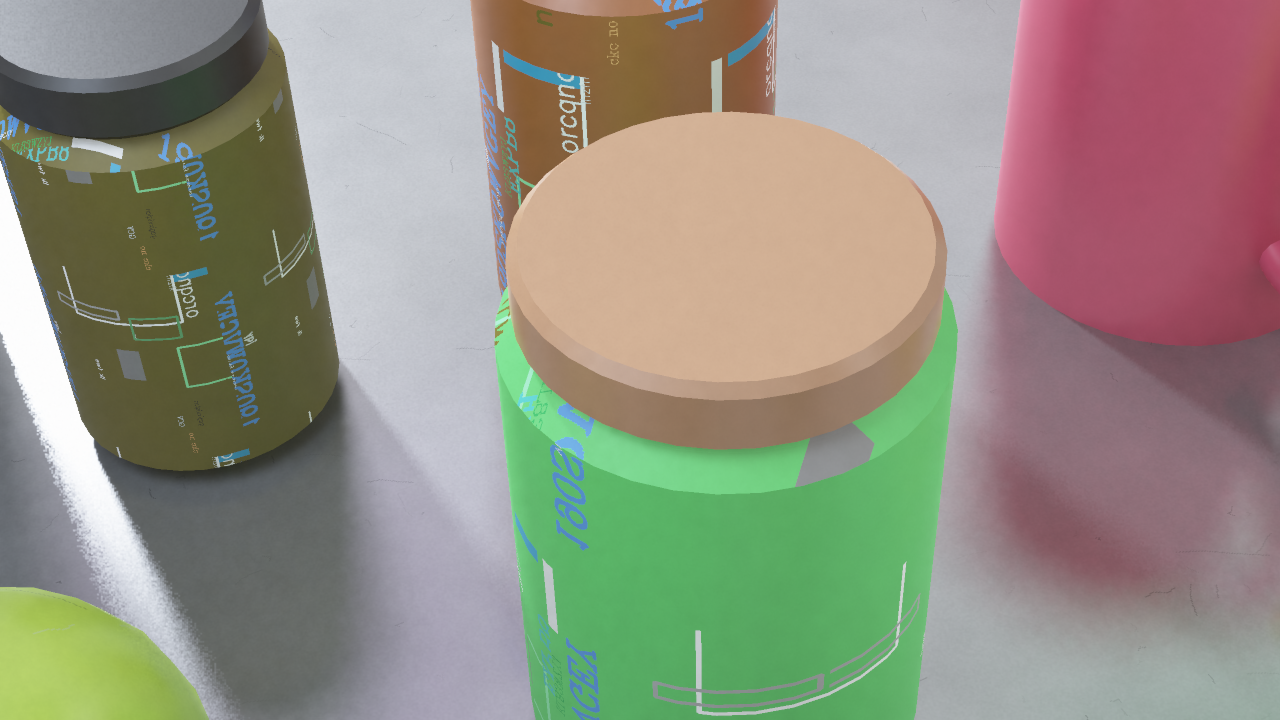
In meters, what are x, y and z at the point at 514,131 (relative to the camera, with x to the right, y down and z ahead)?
(-0.029, -0.052, 0.453)

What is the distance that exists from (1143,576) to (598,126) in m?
0.157

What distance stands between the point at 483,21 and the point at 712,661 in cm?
16.5

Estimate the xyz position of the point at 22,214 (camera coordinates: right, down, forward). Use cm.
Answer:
(-13.3, -3.1, 42.8)

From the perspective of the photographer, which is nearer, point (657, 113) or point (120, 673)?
point (120, 673)

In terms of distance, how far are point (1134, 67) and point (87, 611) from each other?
255mm

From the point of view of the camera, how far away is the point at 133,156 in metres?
0.405

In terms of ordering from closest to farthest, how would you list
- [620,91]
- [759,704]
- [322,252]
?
[759,704] < [620,91] < [322,252]

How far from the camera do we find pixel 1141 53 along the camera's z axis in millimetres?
445

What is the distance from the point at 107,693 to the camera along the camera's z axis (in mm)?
340

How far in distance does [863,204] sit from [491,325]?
186mm

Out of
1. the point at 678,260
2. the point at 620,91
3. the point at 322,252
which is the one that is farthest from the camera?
the point at 322,252

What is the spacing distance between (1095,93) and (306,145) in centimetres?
22.7

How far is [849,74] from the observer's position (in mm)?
584

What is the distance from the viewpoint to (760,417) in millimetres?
312

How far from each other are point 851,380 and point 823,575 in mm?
41

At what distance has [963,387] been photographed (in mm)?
488

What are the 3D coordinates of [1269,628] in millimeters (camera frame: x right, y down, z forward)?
(137, 58, 431)

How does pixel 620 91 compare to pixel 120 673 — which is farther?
pixel 620 91

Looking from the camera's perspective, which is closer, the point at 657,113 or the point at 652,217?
the point at 652,217

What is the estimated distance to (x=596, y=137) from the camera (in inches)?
17.37

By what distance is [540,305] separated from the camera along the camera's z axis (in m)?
0.323

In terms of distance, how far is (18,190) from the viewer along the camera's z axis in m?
0.422
